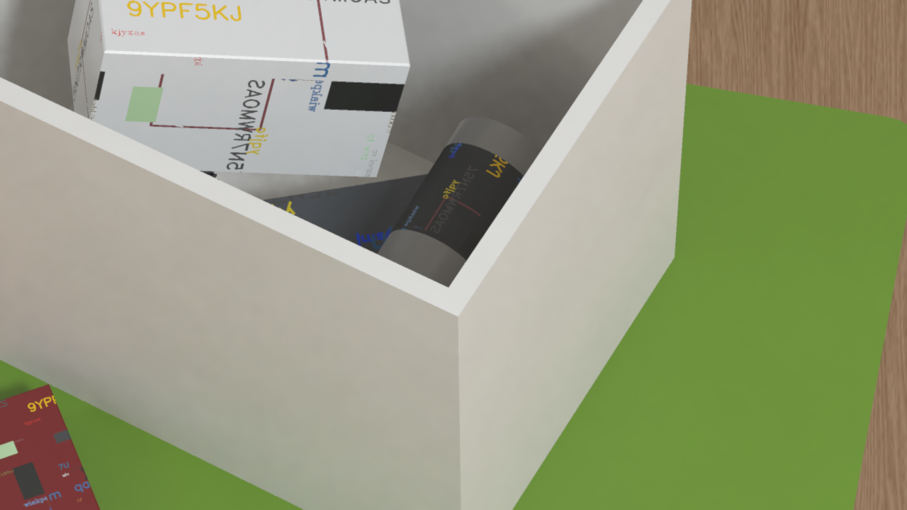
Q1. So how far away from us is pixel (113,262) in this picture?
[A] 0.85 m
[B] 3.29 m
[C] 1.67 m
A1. [C] 1.67 m

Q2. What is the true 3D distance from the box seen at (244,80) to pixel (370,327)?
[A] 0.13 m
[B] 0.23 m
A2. [A] 0.13 m

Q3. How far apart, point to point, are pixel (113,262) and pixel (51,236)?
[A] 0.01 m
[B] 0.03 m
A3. [B] 0.03 m

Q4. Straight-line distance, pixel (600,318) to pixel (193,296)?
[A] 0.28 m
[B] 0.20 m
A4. [B] 0.20 m

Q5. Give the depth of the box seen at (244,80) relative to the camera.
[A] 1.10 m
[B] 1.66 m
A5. [B] 1.66 m

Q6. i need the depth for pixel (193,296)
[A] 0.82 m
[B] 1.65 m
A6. [B] 1.65 m

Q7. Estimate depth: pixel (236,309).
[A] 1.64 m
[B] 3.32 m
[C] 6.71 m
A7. [A] 1.64 m

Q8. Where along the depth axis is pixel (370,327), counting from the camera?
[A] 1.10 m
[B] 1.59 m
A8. [B] 1.59 m

